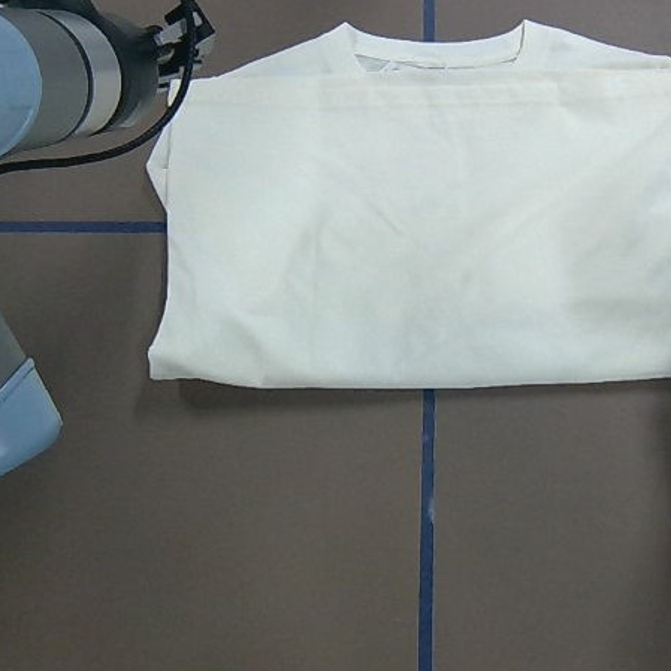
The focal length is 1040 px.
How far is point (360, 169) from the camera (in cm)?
91.3
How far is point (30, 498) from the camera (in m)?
0.82
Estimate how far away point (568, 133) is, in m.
0.93
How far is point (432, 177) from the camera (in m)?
0.91
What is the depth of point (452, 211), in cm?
89.3
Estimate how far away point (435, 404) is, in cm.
84.8
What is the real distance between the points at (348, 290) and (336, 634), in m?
0.27
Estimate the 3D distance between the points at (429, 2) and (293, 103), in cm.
16.8
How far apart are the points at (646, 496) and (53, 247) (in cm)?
53.8
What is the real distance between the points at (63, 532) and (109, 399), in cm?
11.2
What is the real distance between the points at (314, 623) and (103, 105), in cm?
40.1
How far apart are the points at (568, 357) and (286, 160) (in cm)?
30.5
